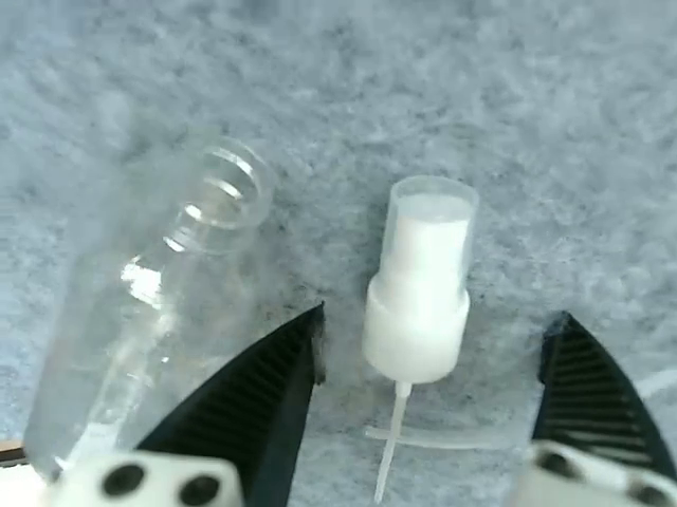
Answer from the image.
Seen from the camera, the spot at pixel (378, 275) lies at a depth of 0.107 m.
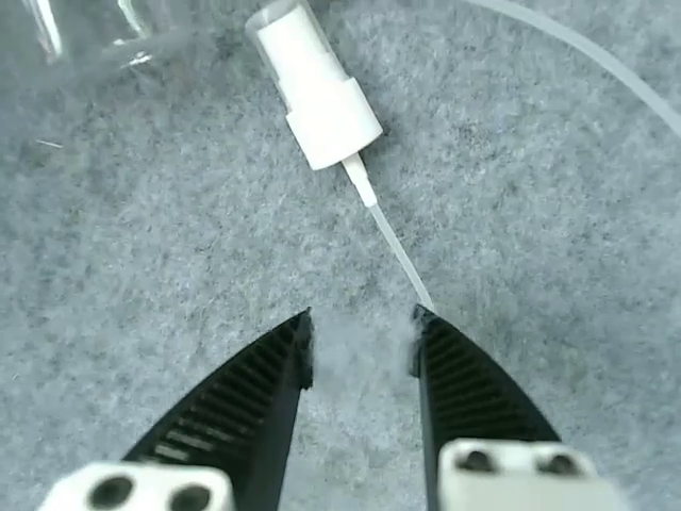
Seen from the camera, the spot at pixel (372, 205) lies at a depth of 0.158 m.
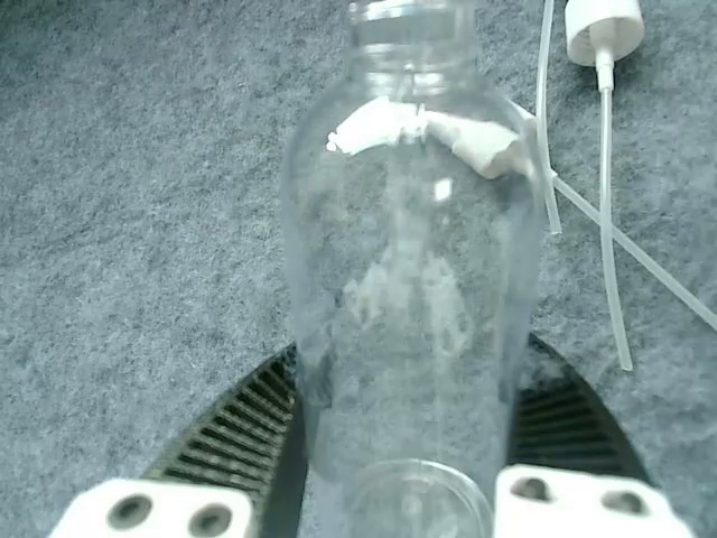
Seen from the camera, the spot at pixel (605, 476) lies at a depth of 0.080 m.
